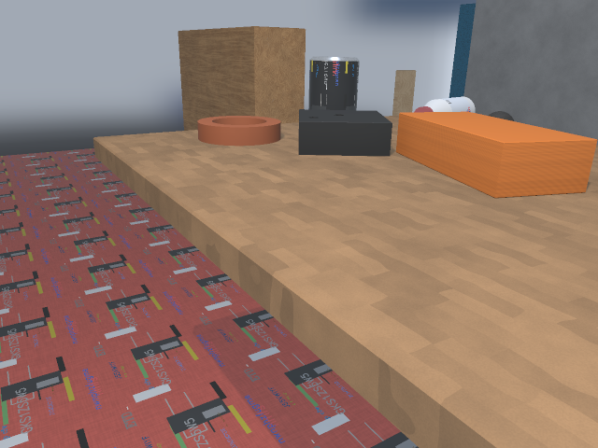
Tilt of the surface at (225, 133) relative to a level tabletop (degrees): 90
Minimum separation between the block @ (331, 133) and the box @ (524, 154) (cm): 1.2
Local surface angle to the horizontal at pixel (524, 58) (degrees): 90
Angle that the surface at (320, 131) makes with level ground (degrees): 90
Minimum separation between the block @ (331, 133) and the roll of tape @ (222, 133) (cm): 2.5
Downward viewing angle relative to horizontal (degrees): 20
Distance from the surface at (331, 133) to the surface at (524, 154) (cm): 22.8
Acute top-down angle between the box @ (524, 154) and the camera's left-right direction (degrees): 76
